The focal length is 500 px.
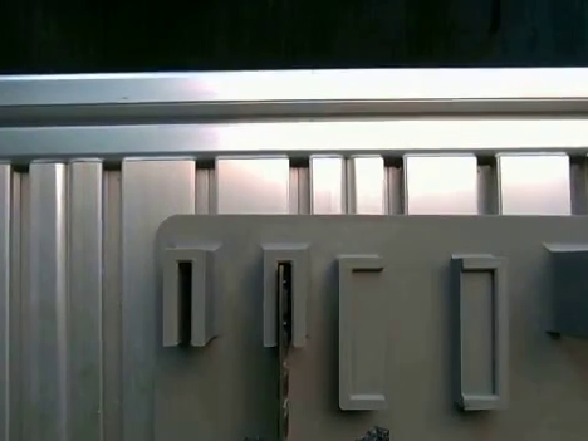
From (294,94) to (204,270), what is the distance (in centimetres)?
8.5

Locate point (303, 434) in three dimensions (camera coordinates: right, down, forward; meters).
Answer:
(0.004, 0.086, 0.196)

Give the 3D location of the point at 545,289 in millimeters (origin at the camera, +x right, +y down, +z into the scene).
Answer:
(102, 28, 204)

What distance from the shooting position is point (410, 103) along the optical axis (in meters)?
0.214

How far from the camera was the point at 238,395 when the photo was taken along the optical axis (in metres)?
0.196

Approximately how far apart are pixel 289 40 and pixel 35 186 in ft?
3.039

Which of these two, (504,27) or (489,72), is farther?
(504,27)

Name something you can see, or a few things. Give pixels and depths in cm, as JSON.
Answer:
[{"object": "ribbed metal worktop", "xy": [4, 354], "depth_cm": 19.9}, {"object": "slotted block", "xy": [269, 297], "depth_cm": 17.8}]

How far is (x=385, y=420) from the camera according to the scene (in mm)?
197

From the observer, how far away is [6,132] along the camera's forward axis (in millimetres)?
207

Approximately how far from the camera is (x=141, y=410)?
19.9cm

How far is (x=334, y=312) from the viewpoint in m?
0.199

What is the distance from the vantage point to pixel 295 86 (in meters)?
0.212

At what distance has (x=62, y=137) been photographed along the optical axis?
0.681 feet

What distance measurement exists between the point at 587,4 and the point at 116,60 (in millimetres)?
1005

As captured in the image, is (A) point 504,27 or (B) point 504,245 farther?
(A) point 504,27

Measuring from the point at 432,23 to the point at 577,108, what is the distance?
944 millimetres

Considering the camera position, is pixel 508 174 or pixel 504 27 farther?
pixel 504 27
